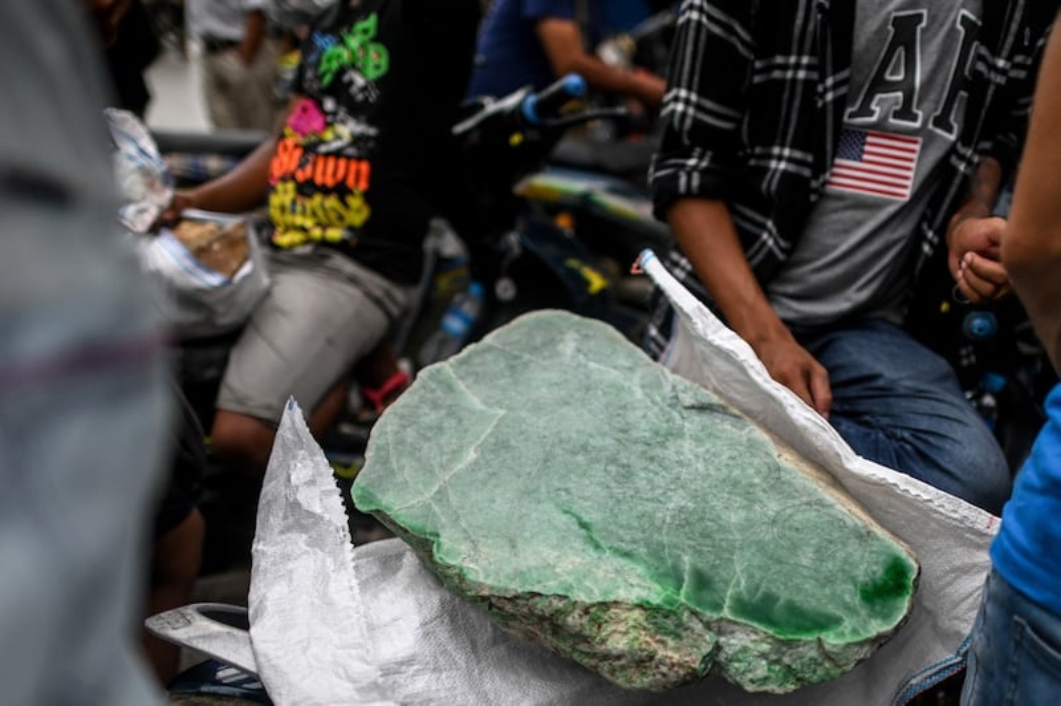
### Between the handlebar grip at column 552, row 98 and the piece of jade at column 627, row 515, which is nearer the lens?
the piece of jade

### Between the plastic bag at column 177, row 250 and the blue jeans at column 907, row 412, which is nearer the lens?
the blue jeans

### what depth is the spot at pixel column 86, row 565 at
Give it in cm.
111.0 cm

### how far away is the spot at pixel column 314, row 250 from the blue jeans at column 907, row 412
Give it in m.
1.040 m

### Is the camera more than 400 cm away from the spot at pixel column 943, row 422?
no

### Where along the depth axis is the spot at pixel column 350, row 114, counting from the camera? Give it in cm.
243.3 cm

